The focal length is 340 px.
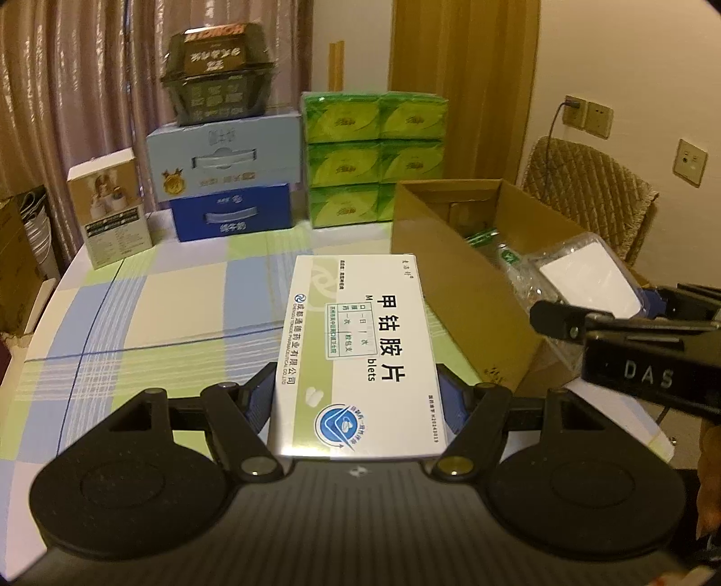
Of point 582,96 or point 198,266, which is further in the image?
point 582,96

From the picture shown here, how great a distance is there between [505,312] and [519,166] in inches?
35.96

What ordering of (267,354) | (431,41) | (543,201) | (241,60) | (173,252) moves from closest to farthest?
1. (267,354)
2. (241,60)
3. (173,252)
4. (431,41)
5. (543,201)

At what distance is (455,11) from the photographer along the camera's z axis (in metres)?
0.62

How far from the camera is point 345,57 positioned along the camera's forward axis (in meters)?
0.90

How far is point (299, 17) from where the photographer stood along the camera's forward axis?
3.583ft

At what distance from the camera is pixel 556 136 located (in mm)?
819

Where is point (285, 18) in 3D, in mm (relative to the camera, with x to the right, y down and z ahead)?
(-327, -1172, 1068)

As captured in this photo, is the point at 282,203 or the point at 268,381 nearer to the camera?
the point at 268,381

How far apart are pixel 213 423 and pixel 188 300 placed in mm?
427

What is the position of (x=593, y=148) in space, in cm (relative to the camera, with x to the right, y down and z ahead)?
(63.5, -39.7, 70.7)

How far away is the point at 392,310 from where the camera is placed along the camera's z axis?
0.534 ft

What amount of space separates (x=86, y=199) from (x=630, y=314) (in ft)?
2.30

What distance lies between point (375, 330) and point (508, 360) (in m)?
0.20

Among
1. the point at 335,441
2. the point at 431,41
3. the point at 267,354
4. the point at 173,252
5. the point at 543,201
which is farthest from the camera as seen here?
the point at 543,201

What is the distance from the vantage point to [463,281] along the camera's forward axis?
35.8cm

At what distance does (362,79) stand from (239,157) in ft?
1.74

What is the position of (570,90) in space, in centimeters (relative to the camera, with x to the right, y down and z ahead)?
(60.2, -58.3, 70.9)

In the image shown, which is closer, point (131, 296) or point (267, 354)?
point (267, 354)

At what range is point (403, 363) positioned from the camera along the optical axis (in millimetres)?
142

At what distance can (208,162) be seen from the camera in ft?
1.65

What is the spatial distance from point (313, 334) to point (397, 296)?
0.05m

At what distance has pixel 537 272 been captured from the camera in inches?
7.03
